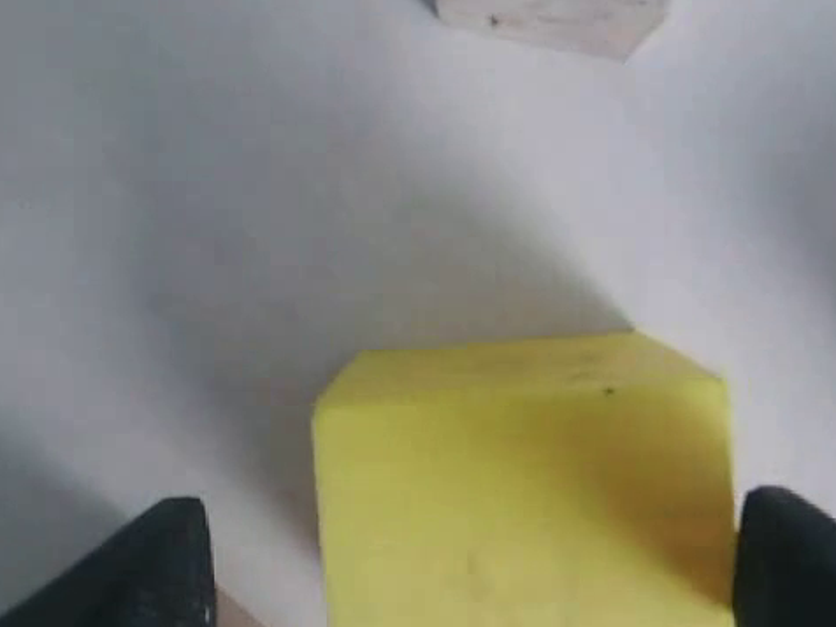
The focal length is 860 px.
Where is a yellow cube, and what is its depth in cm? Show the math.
Location: (527, 494)
Edges: (326, 573), (733, 548)
Apparent size = sqrt((733 - 326)^2 + (573 - 548)^2) = 408 px
True size ≈ 5.7 cm
Depth = focal length * true size / apparent size = 860 * 5.7 / 408 = 12.0 cm
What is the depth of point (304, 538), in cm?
18.3
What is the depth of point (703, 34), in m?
0.174
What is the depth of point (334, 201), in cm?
17.6
